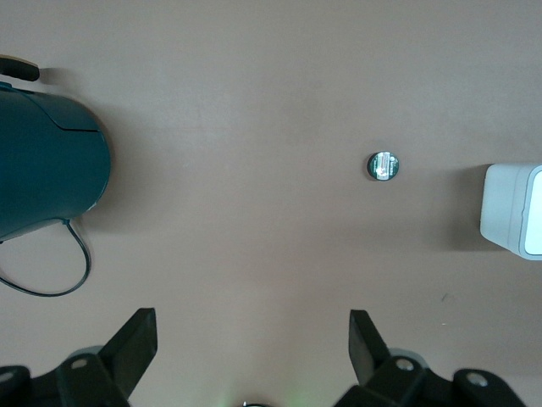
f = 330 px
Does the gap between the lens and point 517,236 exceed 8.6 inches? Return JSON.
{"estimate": true}

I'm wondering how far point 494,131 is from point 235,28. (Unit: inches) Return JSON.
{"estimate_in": 19.6}

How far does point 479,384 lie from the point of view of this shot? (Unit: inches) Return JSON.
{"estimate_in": 3.7}

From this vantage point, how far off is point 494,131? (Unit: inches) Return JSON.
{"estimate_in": 23.0}

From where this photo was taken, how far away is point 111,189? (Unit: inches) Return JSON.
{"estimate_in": 24.9}

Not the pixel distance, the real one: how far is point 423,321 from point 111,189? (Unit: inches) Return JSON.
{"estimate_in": 26.5}

